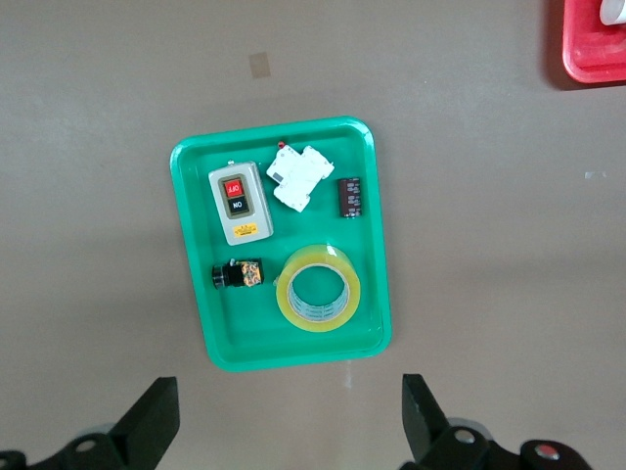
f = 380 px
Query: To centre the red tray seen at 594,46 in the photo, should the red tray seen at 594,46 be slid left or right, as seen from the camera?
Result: Left.
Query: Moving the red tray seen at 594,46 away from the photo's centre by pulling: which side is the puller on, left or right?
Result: Right.
